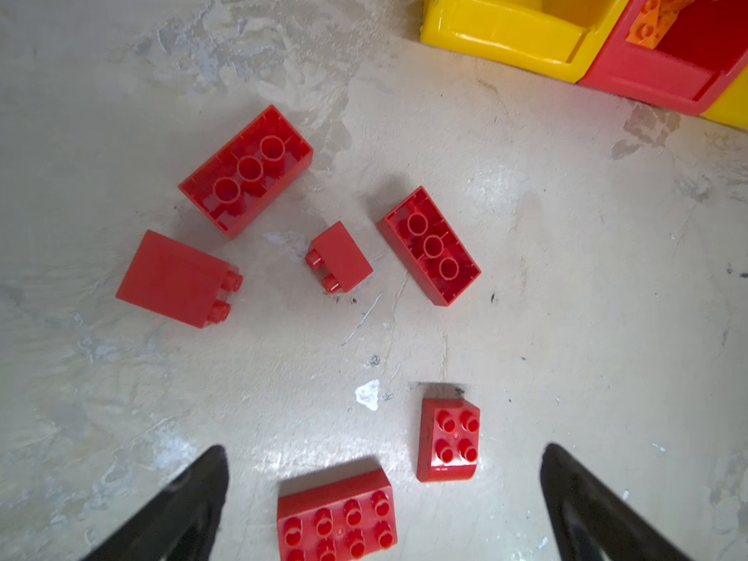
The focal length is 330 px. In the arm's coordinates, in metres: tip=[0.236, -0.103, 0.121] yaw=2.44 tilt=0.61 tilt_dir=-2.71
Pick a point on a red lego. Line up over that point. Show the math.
Red lego: pixel (179, 283)
Spot straight below the gripper: (329, 377)
Error right in the picture ≈ -0.074 m
Error up in the picture ≈ 0.052 m
Picture right, in the arm's axes = (cos(yaw), sin(yaw)) = (cos(2.44), sin(2.44)) = (-0.764, 0.645)
Picture up, in the arm's axes = (-sin(yaw), cos(yaw)) = (-0.645, -0.764)
Move = error right · picture right + error up · picture up = -0.074 · (-0.764, 0.645) + 0.052 · (-0.645, -0.764) = (0.023, -0.087) m
New position = tip + move = (0.236, -0.103) + (0.023, -0.087) = (0.259, -0.190) m
Length of the move = √(0.023² + (-0.087)²) = 0.090 m
Already lined up (within 0.02 m)? 0.090 ≥ 0.02, so no
